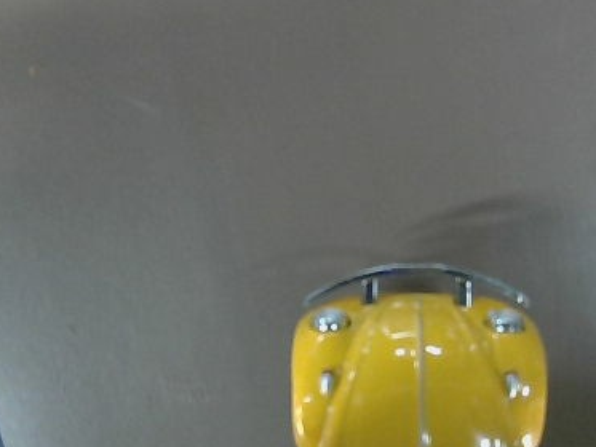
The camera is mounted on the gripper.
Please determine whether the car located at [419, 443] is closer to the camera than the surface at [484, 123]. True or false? true
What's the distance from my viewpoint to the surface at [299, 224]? Somewhere near 17.7cm.
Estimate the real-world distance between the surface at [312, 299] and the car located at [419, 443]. About 5.6cm.
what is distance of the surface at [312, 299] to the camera 17.3cm, roughly.
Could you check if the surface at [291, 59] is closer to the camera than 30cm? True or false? true
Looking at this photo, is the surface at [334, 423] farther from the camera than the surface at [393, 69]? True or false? false
